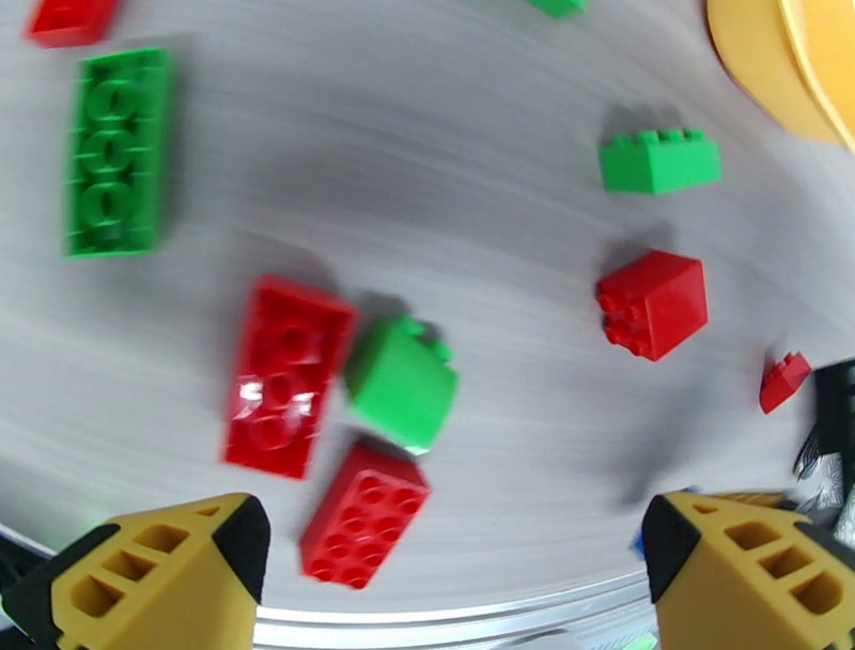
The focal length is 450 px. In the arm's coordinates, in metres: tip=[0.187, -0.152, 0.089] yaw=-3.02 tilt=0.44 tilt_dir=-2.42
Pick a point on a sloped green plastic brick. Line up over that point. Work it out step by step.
Sloped green plastic brick: pixel (399, 377)
Where the gripper would land: (386, 431)
Error right in the picture ≈ 0.005 m
Error up in the picture ≈ 0.017 m
Picture right, in the arm's axes = (cos(yaw), sin(yaw)) = (cos(-3.02), sin(-3.02)) = (-0.993, -0.121)
Picture up, in the arm's axes = (-sin(yaw), cos(yaw)) = (0.121, -0.993)
Move = error right × picture right + error up × picture up = 0.005 × (-0.993, -0.121) + 0.017 × (0.121, -0.993) = (-0.003, -0.017) m
New position = tip + move = (0.187, -0.152) + (-0.003, -0.017) = (0.184, -0.169) m
Distance to move = √((-0.003)² + (-0.017)²) = 0.017 m
Lined up already (within 0.02 m)? 0.017 < 0.02, so yes
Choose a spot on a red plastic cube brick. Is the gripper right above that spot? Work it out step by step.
Red plastic cube brick: pixel (378, 491)
Where the gripper would land: (386, 431)
Error right in the picture ≈ -0.001 m
Error up in the picture ≈ -0.033 m
Picture right, in the arm's axes = (cos(yaw), sin(yaw)) = (cos(-3.02), sin(-3.02)) = (-0.993, -0.121)
Picture up, in the arm's axes = (-sin(yaw), cos(yaw)) = (0.121, -0.993)
Move = error right × picture right + error up × picture up = -0.001 × (-0.993, -0.121) + (-0.033) × (0.121, -0.993) = (-0.003, 0.033) m
New position = tip + move = (0.187, -0.152) + (-0.003, 0.033) = (0.184, -0.119) m
Distance to move = √((-0.003)² + 0.033²) = 0.033 m
Lined up (within 0.02 m)? 0.033 ≥ 0.02, so no
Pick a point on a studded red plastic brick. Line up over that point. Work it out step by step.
Studded red plastic brick: pixel (298, 330)
Where the gripper would land: (386, 431)
Error right in the picture ≈ -0.024 m
Error up in the picture ≈ 0.033 m
Picture right, in the arm's axes = (cos(yaw), sin(yaw)) = (cos(-3.02), sin(-3.02)) = (-0.993, -0.121)
Picture up, in the arm's axes = (-sin(yaw), cos(yaw)) = (0.121, -0.993)
Move = error right × picture right + error up × picture up = -0.024 × (-0.993, -0.121) + 0.033 × (0.121, -0.993) = (0.028, -0.030) m
New position = tip + move = (0.187, -0.152) + (0.028, -0.030) = (0.215, -0.182) m
Distance to move = √(0.028² + (-0.030)²) = 0.041 m
Lined up already (within 0.02 m)? 0.041 ≥ 0.02, so no
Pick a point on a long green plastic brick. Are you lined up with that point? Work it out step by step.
Long green plastic brick: pixel (126, 87)
Where the gripper would land: (386, 431)
Error right in the picture ≈ -0.080 m
Error up in the picture ≈ 0.113 m
Picture right, in the arm's axes = (cos(yaw), sin(yaw)) = (cos(-3.02), sin(-3.02)) = (-0.993, -0.121)
Picture up, in the arm's axes = (-sin(yaw), cos(yaw)) = (0.121, -0.993)
Move = error right × picture right + error up × picture up = -0.080 × (-0.993, -0.121) + 0.113 × (0.121, -0.993) = (0.093, -0.103) m
New position = tip + move = (0.187, -0.152) + (0.093, -0.103) = (0.280, -0.255) m
Distance to move = √(0.093² + (-0.103)²) = 0.139 m
Lined up (within 0.02 m)? 0.139 ≥ 0.02, so no
